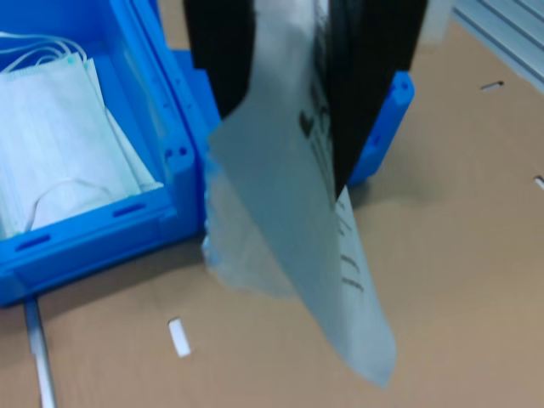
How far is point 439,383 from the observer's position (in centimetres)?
33.5

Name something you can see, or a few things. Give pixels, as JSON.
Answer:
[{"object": "packet", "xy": [293, 246]}]

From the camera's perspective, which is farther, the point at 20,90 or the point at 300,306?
the point at 20,90

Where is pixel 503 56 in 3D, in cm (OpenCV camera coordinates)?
(24.2, -15.5, 55.9)

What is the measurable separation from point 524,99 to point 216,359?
384 millimetres

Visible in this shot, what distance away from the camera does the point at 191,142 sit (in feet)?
1.047

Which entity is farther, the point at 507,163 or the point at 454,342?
the point at 507,163

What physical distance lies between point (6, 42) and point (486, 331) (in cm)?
45.7

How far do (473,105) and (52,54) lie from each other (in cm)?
39.8

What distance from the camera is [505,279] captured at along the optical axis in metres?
0.384

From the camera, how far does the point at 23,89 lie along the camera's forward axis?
0.445m

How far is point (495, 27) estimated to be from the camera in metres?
0.593

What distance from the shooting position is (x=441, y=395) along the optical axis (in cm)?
33.0

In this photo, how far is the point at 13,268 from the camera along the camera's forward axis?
0.317 meters

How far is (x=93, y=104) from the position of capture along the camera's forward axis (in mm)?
440

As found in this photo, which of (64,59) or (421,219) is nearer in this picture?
(421,219)

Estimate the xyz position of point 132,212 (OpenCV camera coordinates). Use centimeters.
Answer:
(-9.3, 0.6, 34.6)

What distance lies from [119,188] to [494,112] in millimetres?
347
